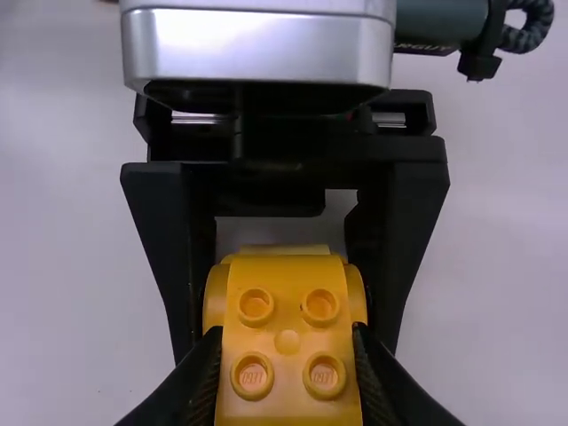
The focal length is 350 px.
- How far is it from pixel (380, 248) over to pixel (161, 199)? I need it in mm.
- approx. 65 millimetres
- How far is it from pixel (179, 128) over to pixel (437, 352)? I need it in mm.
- approx. 123 millimetres
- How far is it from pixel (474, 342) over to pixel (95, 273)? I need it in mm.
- approx. 161 millimetres
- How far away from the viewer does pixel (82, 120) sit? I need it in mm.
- approx. 216 millimetres
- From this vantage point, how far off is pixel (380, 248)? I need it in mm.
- approx. 106 millimetres
